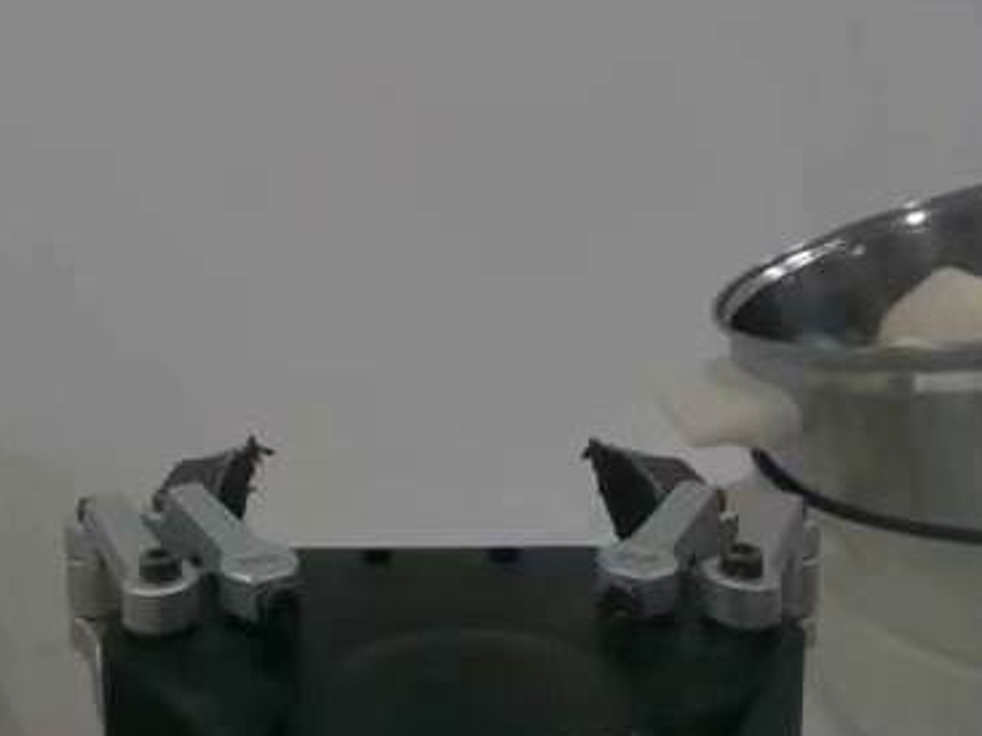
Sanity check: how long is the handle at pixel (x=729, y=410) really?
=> 2.5 in.
